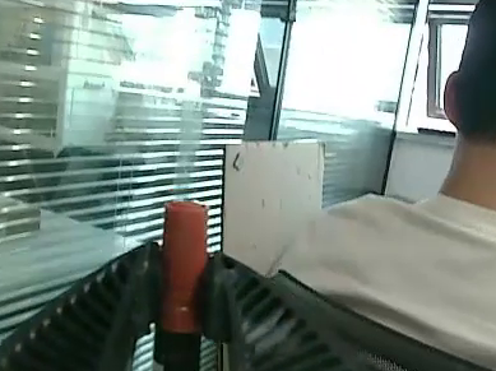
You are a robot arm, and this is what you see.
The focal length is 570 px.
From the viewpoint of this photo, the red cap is 130 mm away.
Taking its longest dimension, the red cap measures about 30 mm.
